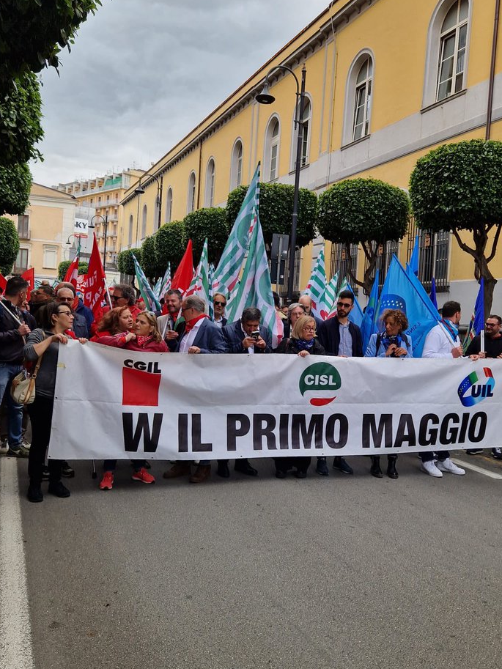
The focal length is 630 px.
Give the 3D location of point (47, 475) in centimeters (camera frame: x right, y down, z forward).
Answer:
(-195, 135, 614)

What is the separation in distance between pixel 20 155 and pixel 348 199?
779 centimetres

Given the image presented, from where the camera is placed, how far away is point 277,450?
248 inches

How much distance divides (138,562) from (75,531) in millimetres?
797

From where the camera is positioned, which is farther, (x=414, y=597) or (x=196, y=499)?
(x=196, y=499)

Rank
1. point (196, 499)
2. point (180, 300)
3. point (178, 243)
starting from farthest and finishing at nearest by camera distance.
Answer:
point (178, 243) > point (180, 300) > point (196, 499)

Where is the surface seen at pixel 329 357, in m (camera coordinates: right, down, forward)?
(0.81, 0.24, 6.52)

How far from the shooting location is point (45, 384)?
18.5 ft

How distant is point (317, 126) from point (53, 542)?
21.7 m

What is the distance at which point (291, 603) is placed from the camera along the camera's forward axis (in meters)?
3.64

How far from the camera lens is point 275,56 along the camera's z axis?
28.1 metres

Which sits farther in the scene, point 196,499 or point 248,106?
point 248,106

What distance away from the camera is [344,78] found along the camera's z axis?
21795 mm

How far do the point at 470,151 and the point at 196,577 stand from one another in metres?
9.28

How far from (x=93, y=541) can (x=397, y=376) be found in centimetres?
358

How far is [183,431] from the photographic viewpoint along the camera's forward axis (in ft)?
19.8

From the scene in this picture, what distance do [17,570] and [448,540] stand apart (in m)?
3.03

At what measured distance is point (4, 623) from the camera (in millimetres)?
3355

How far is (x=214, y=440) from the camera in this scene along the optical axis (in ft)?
20.1

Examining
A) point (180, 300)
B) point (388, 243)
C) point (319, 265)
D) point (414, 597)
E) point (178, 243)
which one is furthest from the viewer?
point (178, 243)

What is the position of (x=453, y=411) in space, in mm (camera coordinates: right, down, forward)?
(2227, 844, 6883)

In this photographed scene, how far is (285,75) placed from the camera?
27055mm

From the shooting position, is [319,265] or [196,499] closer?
[196,499]
